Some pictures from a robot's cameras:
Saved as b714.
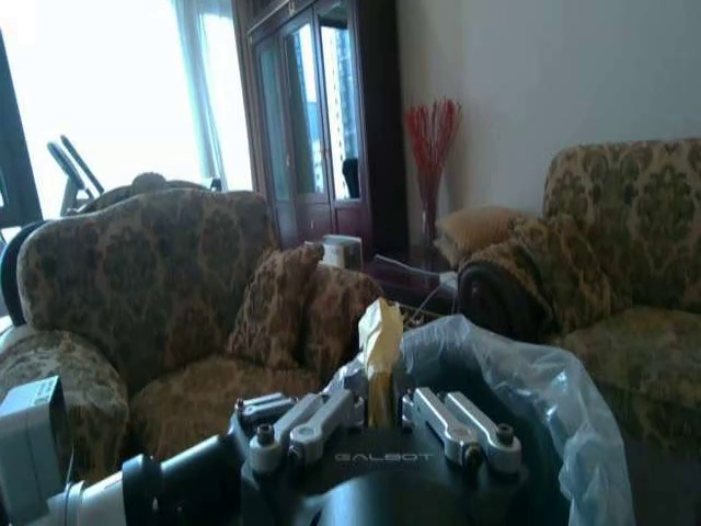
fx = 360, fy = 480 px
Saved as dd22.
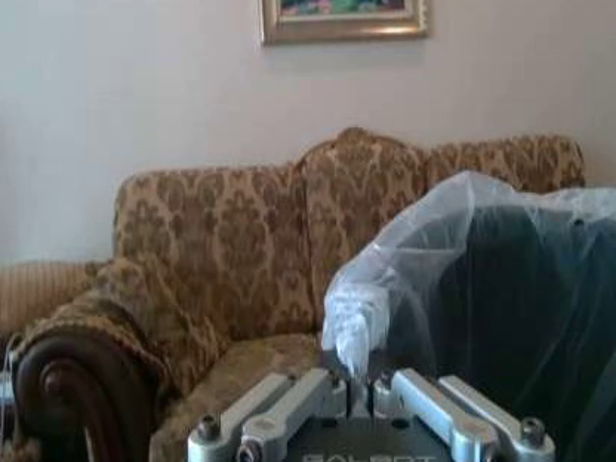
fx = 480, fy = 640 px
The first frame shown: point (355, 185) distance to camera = 2.72 m
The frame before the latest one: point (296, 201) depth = 3.37 m
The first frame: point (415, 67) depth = 2.64 m
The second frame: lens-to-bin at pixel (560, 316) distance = 0.29 m
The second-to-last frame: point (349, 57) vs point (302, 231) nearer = point (349, 57)
